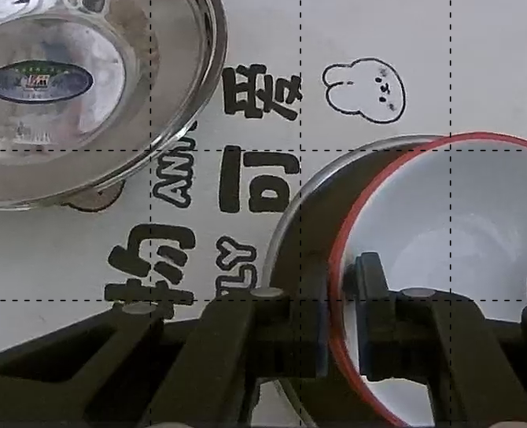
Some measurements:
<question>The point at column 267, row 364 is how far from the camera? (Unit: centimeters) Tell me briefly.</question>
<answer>Maybe 10.3 cm.</answer>
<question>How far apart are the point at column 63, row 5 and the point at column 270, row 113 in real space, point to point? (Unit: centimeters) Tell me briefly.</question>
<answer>Around 11.5 cm, point to point.</answer>
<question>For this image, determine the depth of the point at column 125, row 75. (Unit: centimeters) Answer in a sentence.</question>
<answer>The point at column 125, row 75 sits about 24.9 cm away.</answer>
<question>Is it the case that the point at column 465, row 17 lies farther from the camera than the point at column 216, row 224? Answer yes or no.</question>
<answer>yes</answer>
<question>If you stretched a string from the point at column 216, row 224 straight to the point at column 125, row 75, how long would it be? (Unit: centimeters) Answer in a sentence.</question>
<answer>They're about 7.9 cm apart.</answer>
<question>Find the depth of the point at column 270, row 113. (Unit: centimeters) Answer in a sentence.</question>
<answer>I'd estimate 26.0 cm.</answer>
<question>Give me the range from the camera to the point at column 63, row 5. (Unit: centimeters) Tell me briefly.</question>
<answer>26.1 cm or so.</answer>
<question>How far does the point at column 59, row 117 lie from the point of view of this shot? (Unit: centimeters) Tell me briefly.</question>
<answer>Maybe 23.8 cm.</answer>
